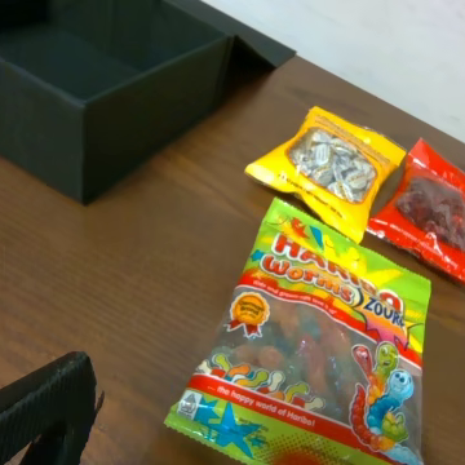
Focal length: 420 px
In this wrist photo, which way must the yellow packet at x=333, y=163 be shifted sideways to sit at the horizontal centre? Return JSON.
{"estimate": "left"}
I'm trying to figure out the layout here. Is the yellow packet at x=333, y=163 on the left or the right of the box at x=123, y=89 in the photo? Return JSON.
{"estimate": "right"}
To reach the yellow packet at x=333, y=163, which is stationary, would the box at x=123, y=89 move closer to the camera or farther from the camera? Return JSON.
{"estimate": "farther"}
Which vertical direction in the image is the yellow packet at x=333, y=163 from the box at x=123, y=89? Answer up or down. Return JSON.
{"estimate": "down"}
